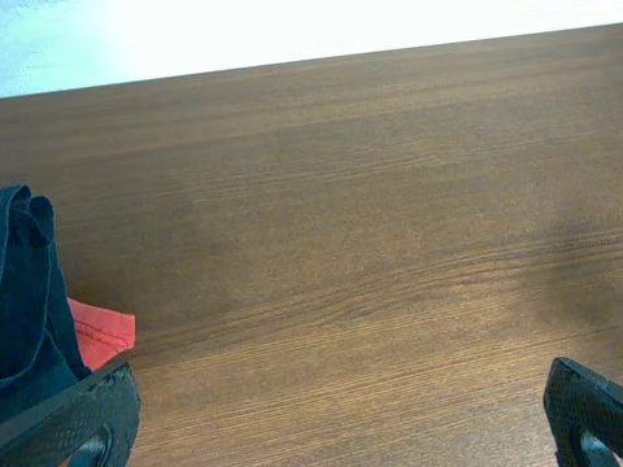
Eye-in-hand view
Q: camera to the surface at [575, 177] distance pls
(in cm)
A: 48.2
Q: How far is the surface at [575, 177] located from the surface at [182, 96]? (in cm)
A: 52.1
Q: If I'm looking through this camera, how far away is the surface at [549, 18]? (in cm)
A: 65.4
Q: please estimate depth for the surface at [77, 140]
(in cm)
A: 54.6
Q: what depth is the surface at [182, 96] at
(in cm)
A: 59.3
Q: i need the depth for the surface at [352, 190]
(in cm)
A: 48.3
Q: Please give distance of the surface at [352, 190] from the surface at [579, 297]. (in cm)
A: 26.0
